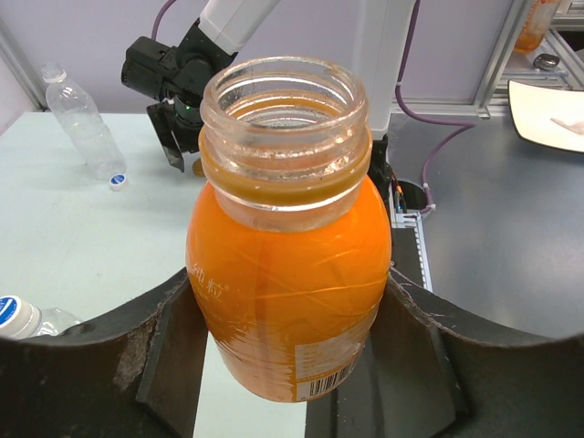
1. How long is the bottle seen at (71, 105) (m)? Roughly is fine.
0.21
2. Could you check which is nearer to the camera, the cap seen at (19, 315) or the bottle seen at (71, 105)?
cap
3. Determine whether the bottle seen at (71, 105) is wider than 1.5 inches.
Yep
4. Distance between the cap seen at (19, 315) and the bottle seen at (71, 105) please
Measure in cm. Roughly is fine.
41
